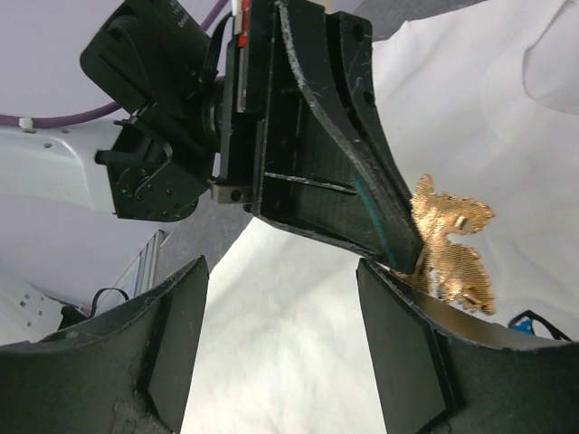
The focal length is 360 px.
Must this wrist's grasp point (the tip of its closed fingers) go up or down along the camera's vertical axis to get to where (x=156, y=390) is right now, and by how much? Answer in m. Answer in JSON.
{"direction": "down", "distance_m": 0.023}

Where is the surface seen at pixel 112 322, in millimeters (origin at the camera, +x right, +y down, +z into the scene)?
(-41, 25, 83)

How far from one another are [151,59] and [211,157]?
78mm

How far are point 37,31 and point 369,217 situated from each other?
646 millimetres

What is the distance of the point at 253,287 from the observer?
382 millimetres

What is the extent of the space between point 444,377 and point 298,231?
99 millimetres

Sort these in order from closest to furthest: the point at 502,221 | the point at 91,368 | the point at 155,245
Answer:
the point at 91,368 < the point at 502,221 < the point at 155,245

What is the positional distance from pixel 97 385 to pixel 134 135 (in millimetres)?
224

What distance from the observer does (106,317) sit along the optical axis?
0.087 metres

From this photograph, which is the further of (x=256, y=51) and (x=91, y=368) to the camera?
(x=256, y=51)

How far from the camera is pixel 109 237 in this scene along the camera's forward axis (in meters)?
0.769

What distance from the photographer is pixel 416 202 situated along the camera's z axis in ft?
0.409

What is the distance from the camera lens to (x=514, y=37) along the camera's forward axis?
10.60 inches

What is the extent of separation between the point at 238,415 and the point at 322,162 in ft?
0.821

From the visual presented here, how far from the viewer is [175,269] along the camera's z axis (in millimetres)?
589

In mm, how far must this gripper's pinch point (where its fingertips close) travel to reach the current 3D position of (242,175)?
55

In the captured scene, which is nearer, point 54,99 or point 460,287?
point 460,287

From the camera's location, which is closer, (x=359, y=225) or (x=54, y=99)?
(x=359, y=225)

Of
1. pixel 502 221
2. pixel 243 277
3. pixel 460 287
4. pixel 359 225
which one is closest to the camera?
pixel 460 287

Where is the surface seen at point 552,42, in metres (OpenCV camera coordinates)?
(0.183, -0.122, 0.243)

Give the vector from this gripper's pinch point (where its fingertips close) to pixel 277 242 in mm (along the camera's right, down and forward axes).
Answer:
(-10, 6, 239)

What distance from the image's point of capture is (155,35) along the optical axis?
0.199 m

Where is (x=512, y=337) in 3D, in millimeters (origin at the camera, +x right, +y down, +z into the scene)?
(43, 23, 68)

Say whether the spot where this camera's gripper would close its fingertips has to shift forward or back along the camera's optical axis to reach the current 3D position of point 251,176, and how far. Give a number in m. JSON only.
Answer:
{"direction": "forward", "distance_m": 0.031}

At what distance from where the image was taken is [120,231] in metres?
0.767

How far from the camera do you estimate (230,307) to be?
1.300 ft

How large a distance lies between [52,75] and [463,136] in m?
0.628
